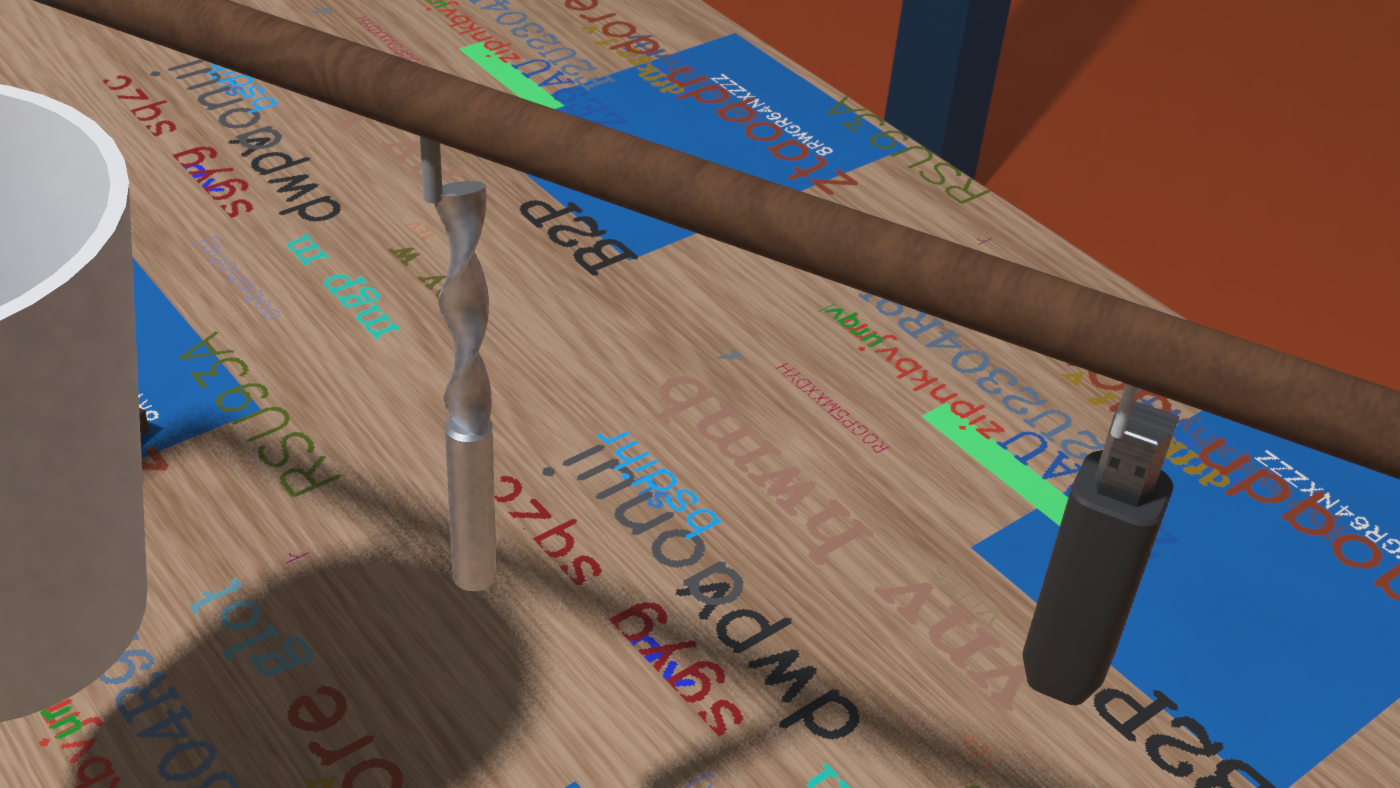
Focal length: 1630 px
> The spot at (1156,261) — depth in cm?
185.3 cm
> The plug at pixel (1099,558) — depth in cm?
22.9 cm
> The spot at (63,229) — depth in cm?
30.6 cm
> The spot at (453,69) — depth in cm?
65.7 cm
